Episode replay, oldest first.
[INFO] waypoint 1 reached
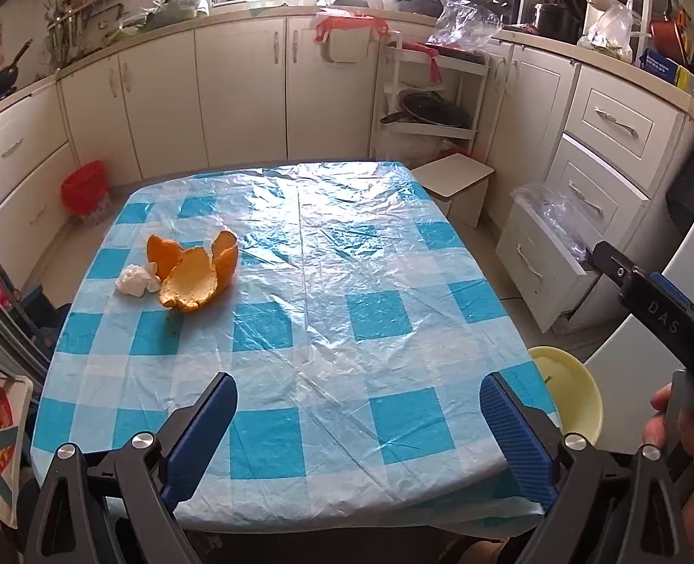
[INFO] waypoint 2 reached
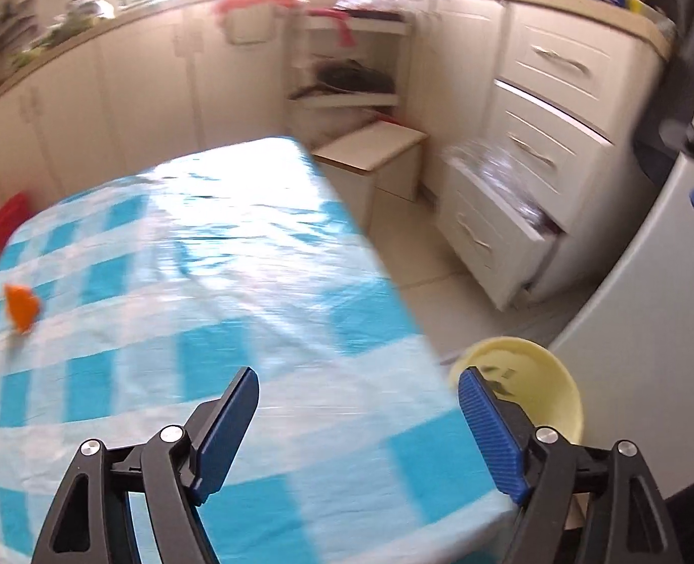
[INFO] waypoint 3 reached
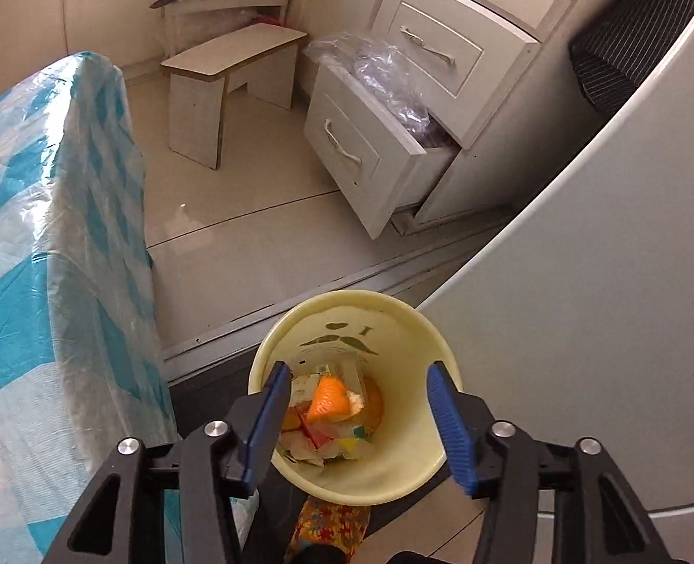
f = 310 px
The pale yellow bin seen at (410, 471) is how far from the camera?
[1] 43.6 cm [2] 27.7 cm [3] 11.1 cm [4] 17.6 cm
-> [2]
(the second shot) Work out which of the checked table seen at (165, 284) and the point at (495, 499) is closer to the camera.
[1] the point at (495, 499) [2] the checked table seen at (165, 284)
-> [1]
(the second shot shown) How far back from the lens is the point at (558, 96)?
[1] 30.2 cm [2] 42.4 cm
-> [2]
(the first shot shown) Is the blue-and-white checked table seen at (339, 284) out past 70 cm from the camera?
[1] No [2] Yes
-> [1]
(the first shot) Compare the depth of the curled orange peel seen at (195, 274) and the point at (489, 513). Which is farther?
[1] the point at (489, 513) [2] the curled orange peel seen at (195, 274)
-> [2]
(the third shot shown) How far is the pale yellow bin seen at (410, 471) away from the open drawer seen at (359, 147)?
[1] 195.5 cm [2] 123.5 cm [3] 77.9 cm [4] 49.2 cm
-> [4]
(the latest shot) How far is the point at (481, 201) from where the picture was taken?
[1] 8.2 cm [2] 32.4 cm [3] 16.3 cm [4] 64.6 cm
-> [4]
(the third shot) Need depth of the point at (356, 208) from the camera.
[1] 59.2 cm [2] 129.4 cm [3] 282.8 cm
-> [1]
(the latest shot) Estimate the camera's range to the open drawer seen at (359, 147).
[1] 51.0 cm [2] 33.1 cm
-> [1]
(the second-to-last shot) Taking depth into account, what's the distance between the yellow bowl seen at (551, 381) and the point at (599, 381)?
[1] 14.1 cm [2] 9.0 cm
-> [2]
